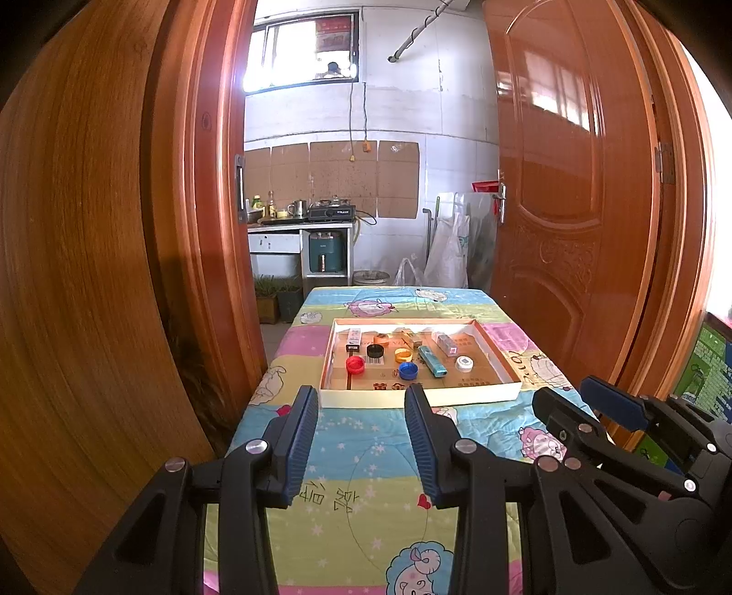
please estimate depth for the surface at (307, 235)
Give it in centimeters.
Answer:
186.3 centimeters
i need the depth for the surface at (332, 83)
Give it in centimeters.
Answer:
172.2 centimeters
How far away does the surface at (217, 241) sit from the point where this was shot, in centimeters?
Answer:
30.7 centimeters
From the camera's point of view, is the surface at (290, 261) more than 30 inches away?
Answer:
Yes
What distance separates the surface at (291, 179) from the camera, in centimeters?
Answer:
208.0 centimeters
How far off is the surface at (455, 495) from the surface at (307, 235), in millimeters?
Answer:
1953 millimeters
